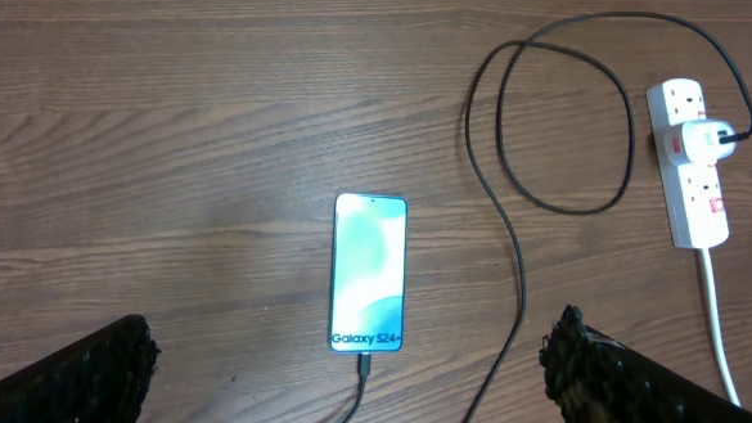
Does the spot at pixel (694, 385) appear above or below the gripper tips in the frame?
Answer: In the frame, the spot at pixel (694, 385) is below the gripper tips.
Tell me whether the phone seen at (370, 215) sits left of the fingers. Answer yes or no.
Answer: No
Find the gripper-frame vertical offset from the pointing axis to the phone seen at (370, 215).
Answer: Move the gripper 14.0 cm down.
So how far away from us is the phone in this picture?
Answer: Maybe 43.2 cm.
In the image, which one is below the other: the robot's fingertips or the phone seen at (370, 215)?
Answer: In the image, the robot's fingertips are below the phone seen at (370, 215).
